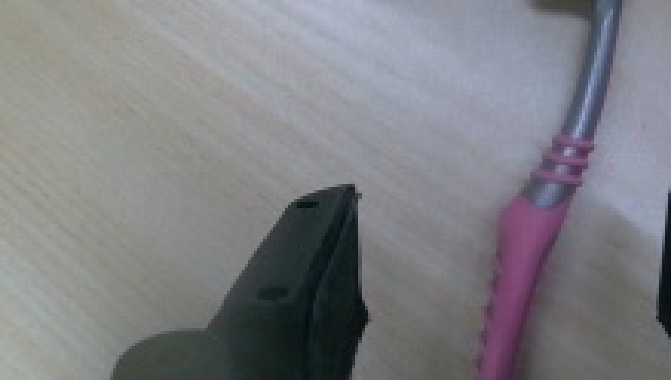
> Let me know the depth of the surface at (317,262). Measure in centimeters.
8
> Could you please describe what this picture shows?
A pink and grey toothbrush lies on a pale, wood-grained surface, with dark gripper fingers reaching into view from the edges.
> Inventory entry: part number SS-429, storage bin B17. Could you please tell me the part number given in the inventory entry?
SS-429
> What depth would a depth sensor at the camera report for the surface at (608,136)? Measure in centimeters.
12
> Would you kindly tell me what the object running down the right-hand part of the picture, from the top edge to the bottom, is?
It looks like a toothbrush.
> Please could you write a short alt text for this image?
A gripper's view of a toothbrush on a light wood-grained surface.
> Is it the case that the pink-and-grey toothbrush at (525,274) lies farther from the camera than the surface at (246,68)?
no
